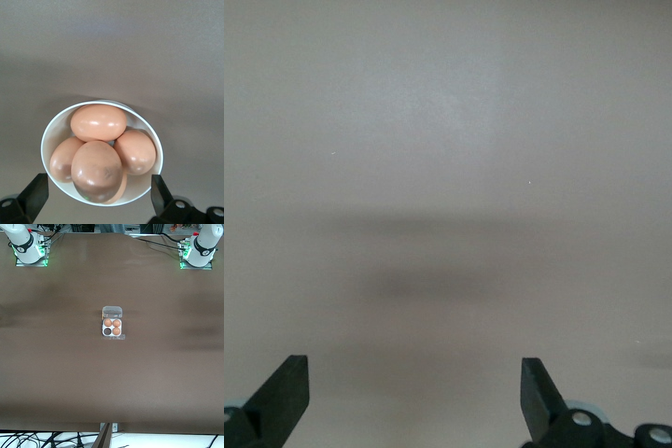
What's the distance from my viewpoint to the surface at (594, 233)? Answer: Looks like 53.3 centimeters.
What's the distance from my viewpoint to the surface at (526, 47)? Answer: Looks like 47.7 centimeters.
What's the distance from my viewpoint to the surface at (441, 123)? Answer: Looks like 49.1 centimeters.
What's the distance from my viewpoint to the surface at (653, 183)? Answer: Looks like 52.2 centimeters.
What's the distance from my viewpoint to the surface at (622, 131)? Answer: Looks like 50.5 centimeters.
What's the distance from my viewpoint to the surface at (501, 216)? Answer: Looks like 52.0 centimeters.
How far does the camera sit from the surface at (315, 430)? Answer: The surface at (315, 430) sits about 57.7 centimeters away.
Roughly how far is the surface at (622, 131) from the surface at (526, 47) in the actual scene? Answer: Looks like 17.4 centimeters.
